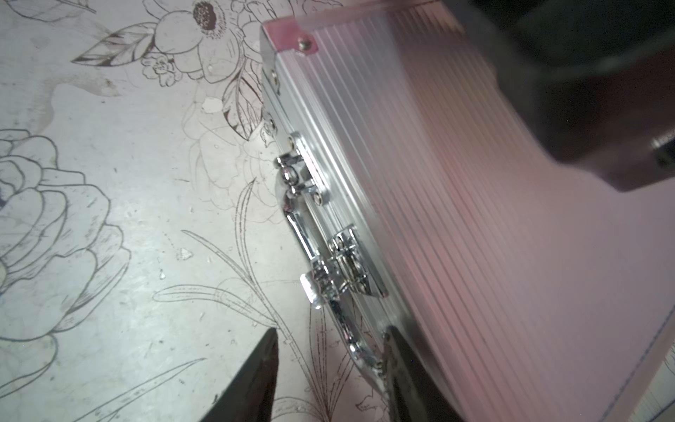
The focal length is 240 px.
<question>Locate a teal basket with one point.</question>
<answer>This image doesn't seem to have a teal basket in it.</answer>
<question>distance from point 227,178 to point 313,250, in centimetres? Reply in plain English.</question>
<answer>Best guess: 6.8 cm.</answer>
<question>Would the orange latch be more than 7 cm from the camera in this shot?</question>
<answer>I can't spot any orange latch.</answer>
